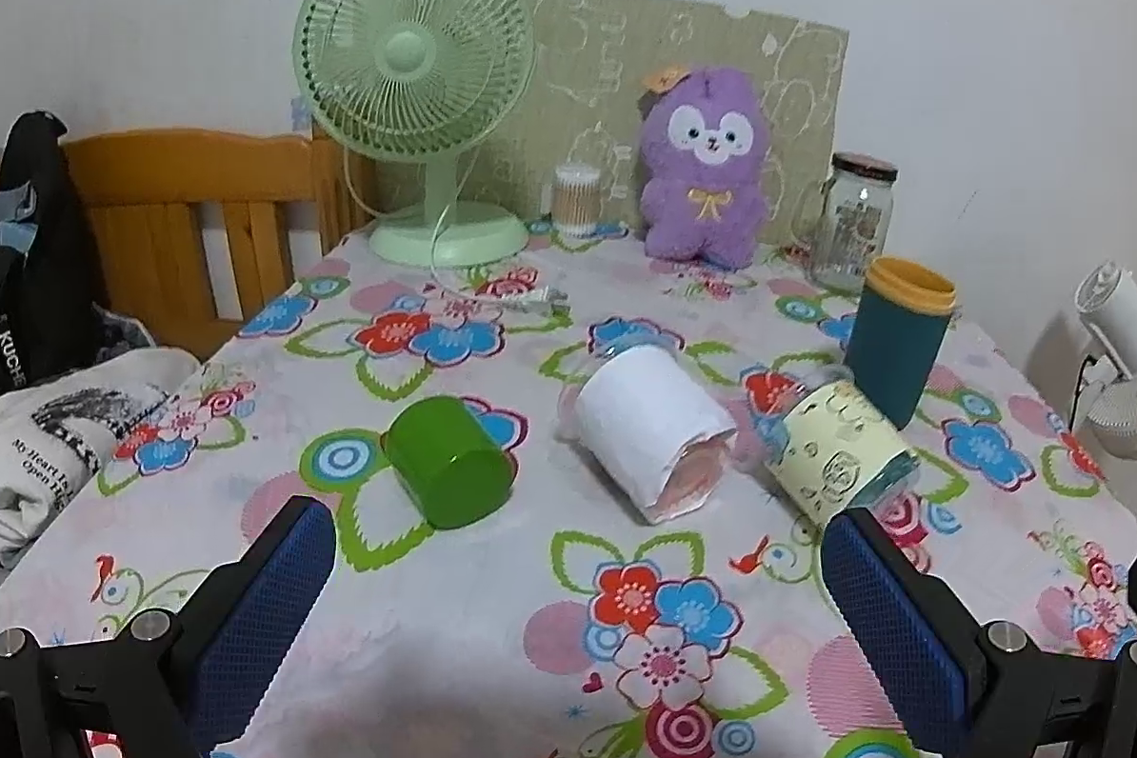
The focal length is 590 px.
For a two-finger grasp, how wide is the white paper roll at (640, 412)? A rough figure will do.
about 6 centimeters

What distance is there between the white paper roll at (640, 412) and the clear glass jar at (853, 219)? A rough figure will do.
about 40 centimeters

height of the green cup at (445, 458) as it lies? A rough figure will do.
about 5 centimeters

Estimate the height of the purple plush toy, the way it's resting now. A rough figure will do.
about 19 centimeters

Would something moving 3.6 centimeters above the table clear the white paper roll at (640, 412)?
no

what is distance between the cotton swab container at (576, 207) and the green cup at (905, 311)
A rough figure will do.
about 42 centimeters

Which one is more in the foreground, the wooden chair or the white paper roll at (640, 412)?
the white paper roll

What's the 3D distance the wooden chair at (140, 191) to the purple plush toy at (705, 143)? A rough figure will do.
about 80 centimeters

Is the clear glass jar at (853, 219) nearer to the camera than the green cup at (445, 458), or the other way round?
the green cup

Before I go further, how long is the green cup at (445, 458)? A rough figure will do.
about 7 centimeters

